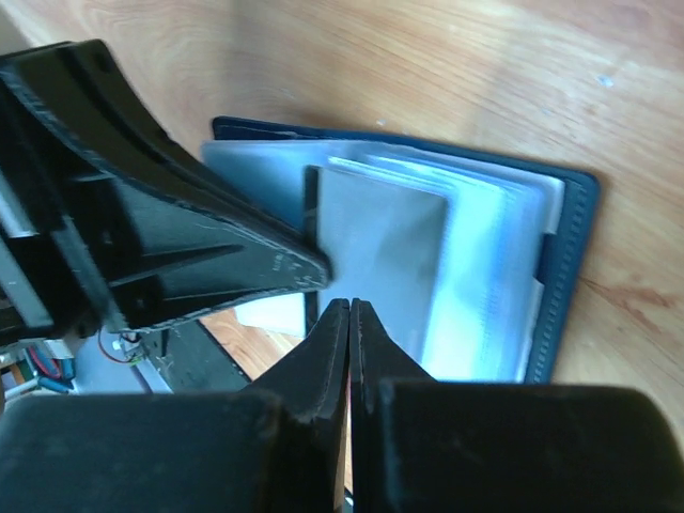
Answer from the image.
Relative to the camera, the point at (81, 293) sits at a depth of 6.8 in.
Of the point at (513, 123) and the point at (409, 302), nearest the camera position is the point at (513, 123).
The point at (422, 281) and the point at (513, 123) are 2.4 in apart.
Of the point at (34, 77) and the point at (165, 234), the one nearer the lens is the point at (34, 77).
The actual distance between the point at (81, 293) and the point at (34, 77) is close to 3.0 in.
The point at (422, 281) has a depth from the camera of 6.4 in.
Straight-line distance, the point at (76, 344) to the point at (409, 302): 4.8 in.
